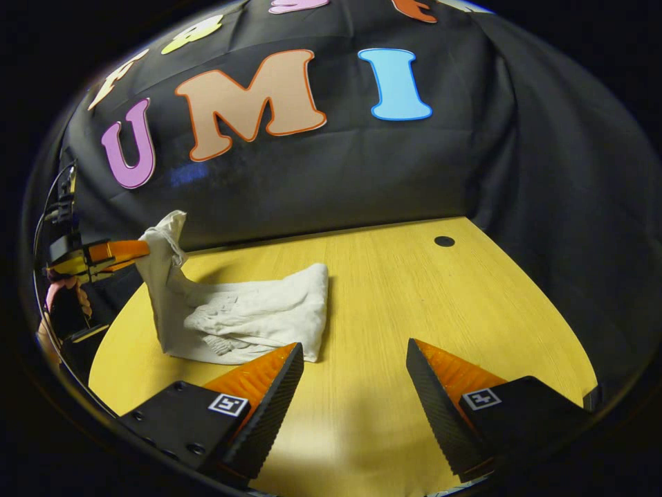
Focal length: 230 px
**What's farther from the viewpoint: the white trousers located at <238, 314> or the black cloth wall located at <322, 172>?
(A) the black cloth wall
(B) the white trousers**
A

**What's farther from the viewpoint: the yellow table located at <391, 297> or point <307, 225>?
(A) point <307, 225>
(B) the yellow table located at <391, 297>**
A

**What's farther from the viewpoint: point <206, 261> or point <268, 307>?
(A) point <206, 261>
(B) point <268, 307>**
A

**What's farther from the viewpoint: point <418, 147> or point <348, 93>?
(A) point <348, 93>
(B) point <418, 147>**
B

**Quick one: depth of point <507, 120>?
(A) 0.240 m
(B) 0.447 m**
B

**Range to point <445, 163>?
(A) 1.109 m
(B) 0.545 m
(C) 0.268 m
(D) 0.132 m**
B

